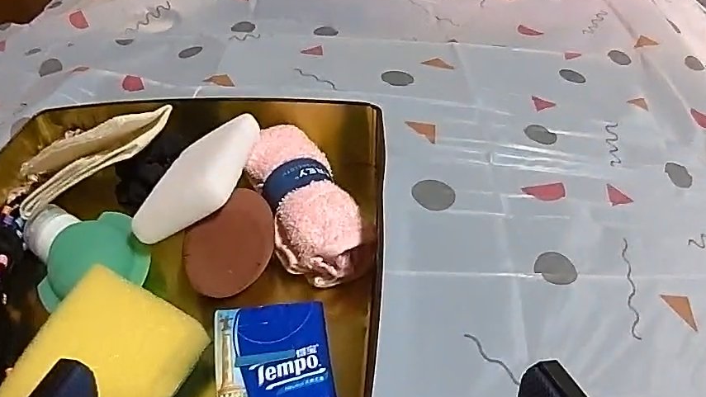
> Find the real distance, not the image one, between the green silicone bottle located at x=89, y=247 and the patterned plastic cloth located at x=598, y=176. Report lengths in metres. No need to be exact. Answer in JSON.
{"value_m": 0.37}
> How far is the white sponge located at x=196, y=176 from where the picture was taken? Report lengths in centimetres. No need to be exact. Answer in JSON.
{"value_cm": 26}
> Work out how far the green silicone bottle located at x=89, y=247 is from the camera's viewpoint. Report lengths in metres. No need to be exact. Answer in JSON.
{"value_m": 0.27}
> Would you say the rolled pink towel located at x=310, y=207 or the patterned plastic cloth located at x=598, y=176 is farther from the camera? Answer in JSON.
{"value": "patterned plastic cloth"}
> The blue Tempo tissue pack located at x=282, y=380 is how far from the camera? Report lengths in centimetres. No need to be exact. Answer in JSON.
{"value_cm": 21}
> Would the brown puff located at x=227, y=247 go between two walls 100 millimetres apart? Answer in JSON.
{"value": true}
